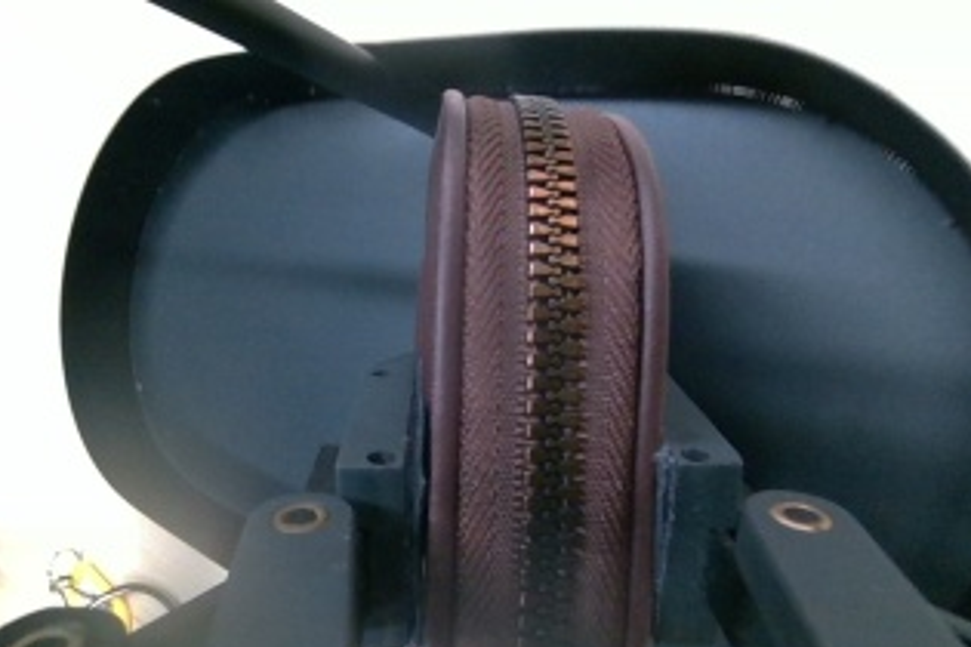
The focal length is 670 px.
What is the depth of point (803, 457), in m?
0.137
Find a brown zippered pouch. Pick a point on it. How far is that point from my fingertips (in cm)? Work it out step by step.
Where the fingertips would meet: pixel (502, 408), depth ~ 11.2 cm
Brown zippered pouch: pixel (544, 383), depth ~ 7.7 cm
Ahead = object depth - fingertip depth = 7.7 - 11.2 = -3.5 cm
Right of the fingertips ~ 0.2 cm
Down from the fingertips ~ -0.5 cm
Total distance = sqrt(ahead**2 + right**2 + down**2) = sqrt((-3.5)**2 + 0.2**2 + (-0.5)**2) = 3.5 cm
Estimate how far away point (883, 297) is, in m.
0.130
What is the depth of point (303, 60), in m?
0.152
